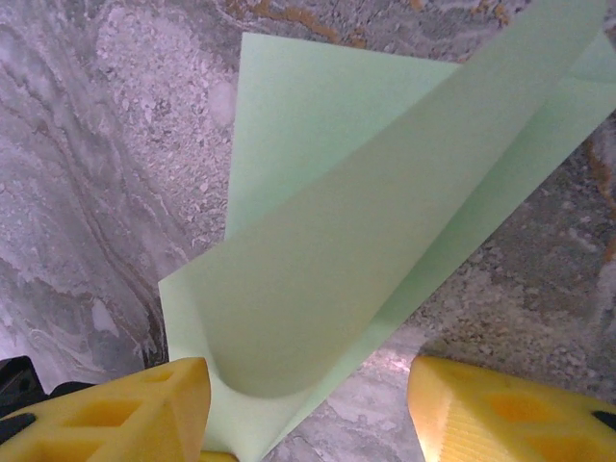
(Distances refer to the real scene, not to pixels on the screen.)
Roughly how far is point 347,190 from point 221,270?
3.6 cm

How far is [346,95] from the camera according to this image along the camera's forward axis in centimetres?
7.9

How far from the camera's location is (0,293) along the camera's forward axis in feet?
0.811

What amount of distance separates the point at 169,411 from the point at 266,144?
0.210ft

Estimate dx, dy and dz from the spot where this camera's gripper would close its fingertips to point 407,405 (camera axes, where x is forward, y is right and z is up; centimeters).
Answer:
(0.3, 2.4, -1.0)

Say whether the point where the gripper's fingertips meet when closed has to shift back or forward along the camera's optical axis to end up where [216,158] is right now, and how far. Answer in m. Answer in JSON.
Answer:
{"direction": "forward", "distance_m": 0.020}

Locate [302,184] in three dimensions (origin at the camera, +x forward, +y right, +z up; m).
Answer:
(0.088, -0.002, 0.011)

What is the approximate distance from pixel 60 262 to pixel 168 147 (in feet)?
0.364

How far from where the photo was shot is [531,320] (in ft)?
0.249

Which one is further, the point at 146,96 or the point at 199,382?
the point at 146,96

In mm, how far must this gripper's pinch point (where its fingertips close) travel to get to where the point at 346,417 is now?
26

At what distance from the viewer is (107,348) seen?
7.14 inches

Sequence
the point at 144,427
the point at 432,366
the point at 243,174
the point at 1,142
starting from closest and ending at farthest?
the point at 144,427 → the point at 432,366 → the point at 243,174 → the point at 1,142

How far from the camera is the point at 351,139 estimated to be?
7.8cm

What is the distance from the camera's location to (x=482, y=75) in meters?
0.061

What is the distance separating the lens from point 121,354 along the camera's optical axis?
0.175m

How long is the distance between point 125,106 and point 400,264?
0.113m

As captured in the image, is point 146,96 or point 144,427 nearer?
point 144,427

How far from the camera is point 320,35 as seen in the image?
0.087 m

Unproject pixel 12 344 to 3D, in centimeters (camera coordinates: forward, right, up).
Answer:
(25.7, -20.5, -7.8)

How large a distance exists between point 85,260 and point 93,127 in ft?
0.210

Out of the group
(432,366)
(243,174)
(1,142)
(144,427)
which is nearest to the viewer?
(144,427)

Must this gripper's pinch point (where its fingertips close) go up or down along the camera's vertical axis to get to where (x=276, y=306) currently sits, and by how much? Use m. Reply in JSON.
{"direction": "up", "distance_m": 0.019}

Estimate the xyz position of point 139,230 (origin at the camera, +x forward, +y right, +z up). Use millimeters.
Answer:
(144, -66, 0)

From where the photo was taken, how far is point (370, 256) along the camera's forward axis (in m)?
0.074

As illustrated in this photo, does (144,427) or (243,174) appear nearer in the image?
(144,427)

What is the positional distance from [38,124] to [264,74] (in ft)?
0.435
